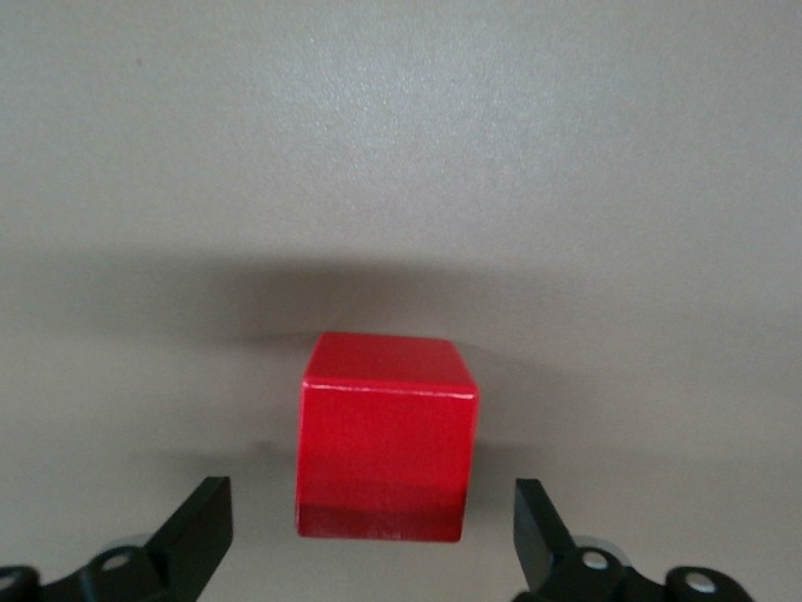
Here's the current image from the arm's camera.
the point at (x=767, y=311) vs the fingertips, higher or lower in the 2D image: higher
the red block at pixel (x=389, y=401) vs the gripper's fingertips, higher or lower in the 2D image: higher
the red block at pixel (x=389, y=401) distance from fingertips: 58 mm
